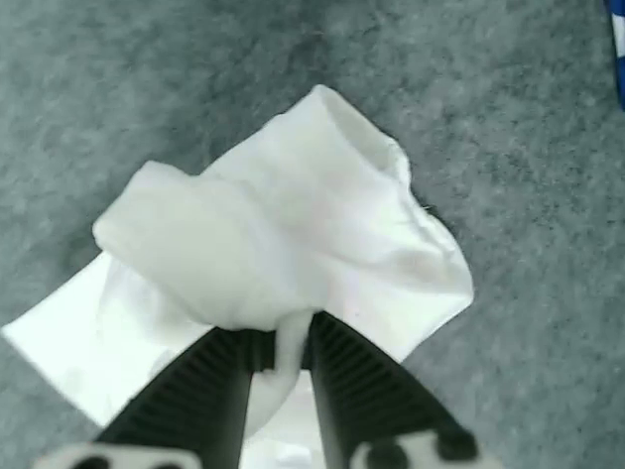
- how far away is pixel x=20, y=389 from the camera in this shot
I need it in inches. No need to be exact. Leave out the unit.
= 9
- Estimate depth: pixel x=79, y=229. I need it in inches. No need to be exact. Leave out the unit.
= 8
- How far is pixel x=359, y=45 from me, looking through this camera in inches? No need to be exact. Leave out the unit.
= 7
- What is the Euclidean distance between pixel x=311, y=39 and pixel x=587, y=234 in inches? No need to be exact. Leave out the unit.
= 6
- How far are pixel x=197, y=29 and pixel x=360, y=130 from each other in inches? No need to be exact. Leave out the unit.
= 3
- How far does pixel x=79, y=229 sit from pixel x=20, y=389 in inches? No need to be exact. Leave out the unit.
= 3
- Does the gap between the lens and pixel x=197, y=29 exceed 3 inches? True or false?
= True.
